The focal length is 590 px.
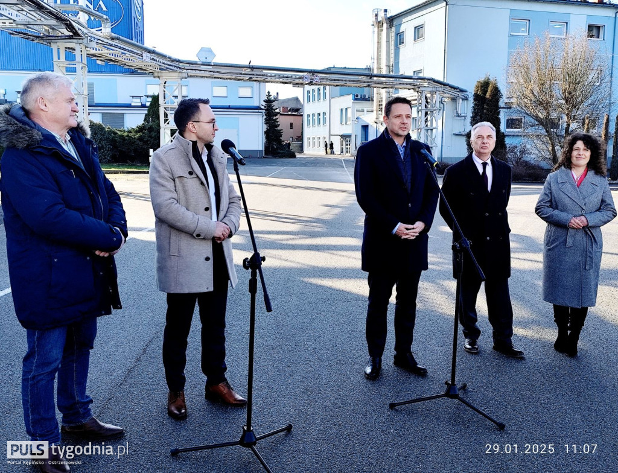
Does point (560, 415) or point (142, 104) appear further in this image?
point (142, 104)

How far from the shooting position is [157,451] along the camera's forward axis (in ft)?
11.2

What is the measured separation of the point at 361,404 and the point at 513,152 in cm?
3047

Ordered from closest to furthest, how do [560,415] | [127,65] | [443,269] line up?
[560,415] → [443,269] → [127,65]

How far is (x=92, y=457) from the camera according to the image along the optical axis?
3.37 metres

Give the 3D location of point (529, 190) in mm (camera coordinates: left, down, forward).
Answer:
(-8610, -1802, 22969)

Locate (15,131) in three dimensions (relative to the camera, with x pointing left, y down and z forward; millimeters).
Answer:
(1493, -535, 2992)

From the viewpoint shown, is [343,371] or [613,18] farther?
[613,18]

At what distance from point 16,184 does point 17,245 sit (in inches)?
13.4

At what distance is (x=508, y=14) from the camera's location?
39.6 m

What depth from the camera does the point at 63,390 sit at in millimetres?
3512

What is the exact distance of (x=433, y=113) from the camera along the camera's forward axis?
35.0 meters

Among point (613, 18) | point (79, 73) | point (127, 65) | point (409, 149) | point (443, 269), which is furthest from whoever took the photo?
point (613, 18)

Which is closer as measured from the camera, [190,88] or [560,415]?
[560,415]

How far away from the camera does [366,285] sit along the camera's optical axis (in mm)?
7570

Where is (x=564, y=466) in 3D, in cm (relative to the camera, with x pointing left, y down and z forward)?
(-143, 129, 330)

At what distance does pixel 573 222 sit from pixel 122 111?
1991 inches

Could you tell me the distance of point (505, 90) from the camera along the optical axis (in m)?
38.8

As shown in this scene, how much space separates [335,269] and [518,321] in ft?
9.80

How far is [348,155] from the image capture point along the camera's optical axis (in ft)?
212

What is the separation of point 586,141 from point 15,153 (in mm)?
4420

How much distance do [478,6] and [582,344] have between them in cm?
3857

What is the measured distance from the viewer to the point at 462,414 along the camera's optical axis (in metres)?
3.95
